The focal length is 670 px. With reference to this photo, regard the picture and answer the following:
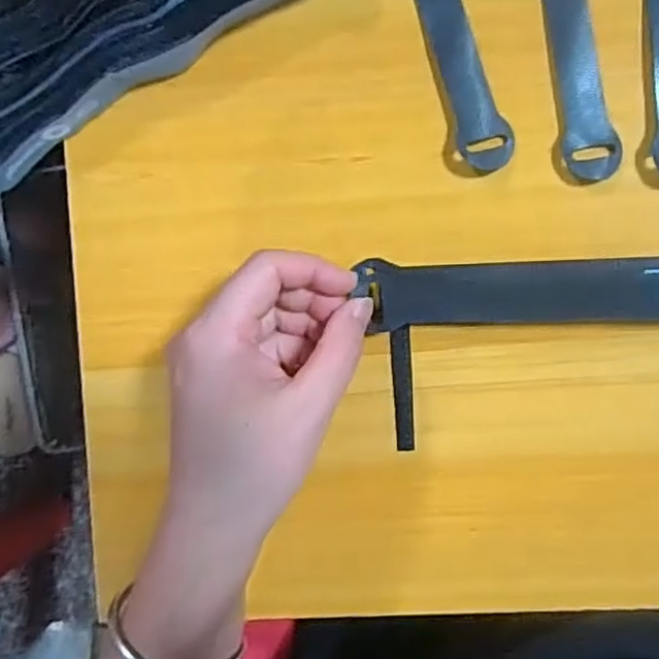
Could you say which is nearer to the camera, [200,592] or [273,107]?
[200,592]

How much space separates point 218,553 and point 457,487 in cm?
11.3

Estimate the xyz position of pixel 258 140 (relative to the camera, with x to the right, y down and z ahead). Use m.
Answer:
(-0.032, -0.091, 0.322)

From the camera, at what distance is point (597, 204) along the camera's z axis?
11.29 inches

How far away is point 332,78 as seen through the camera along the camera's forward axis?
0.310 metres

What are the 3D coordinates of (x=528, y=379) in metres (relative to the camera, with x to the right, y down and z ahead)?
(0.094, 0.023, 0.305)

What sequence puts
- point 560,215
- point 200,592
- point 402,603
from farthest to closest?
point 402,603, point 560,215, point 200,592

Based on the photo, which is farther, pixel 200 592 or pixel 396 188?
pixel 396 188

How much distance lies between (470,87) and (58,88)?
190mm

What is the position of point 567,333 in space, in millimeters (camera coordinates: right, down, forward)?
(111, 2, 298)

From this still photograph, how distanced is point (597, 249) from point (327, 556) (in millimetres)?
187

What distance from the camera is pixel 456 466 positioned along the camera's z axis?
31.6cm

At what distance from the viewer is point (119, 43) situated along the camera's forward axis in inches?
12.50

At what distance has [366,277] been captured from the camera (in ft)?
1.025

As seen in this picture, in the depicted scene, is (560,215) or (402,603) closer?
(560,215)

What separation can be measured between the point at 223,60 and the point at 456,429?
208 millimetres

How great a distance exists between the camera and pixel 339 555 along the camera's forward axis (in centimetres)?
32.2

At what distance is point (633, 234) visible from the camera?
284 millimetres

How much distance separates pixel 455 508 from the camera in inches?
12.52

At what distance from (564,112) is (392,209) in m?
0.091

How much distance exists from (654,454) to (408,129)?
0.187 m

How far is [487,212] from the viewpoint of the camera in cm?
29.8

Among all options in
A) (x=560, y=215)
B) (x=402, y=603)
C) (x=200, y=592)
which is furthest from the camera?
(x=402, y=603)
